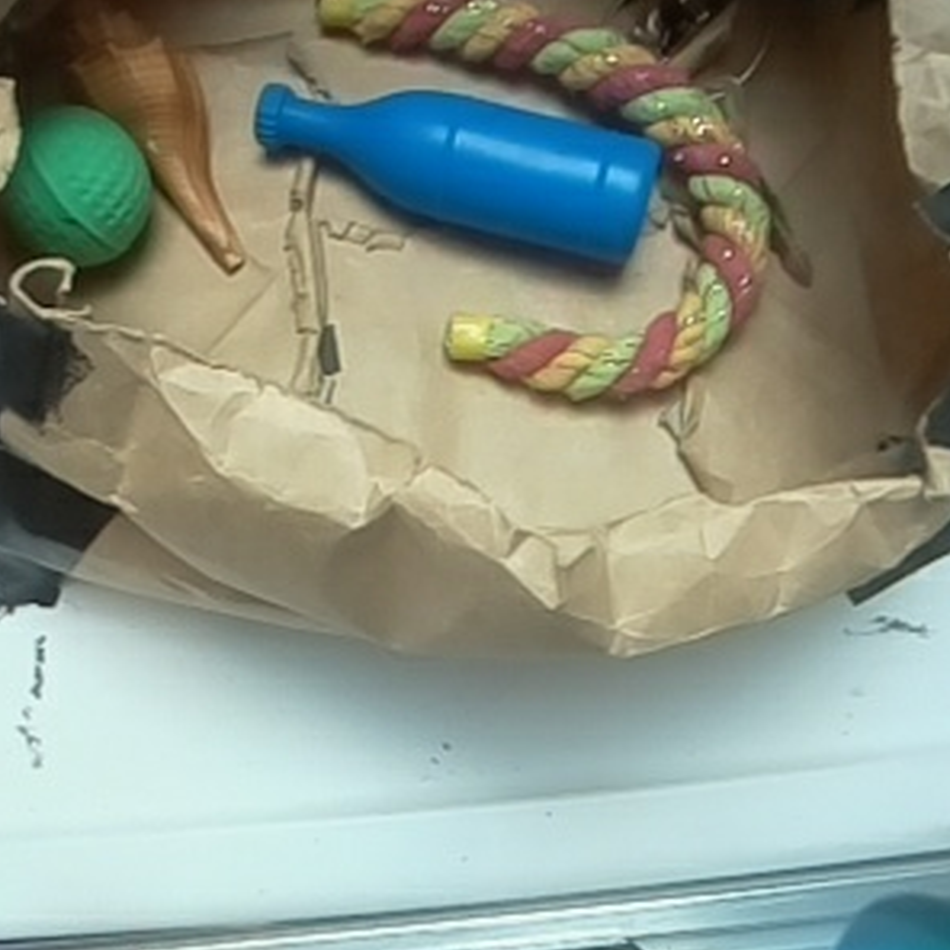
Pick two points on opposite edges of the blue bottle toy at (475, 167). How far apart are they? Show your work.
Real size: about 11.4 cm
Opposite edges: (258, 115), (645, 208)
Size in pixels = sqrt((645 - 258)^2 + (208 - 115)^2) = 398 px
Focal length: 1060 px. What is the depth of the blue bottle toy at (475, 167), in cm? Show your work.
Distance from the camera = focal length * real size / size in pixels = 1060 * 11.4 / 398 = 30.4 cm
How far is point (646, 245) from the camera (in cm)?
30.5
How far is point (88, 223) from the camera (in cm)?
28.7
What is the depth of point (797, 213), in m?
0.303
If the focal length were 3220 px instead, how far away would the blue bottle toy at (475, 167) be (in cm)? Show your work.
Distance from the camera = focal length * real size / size in pixels = 3220 * 11.4 / 398 = 92.2 cm
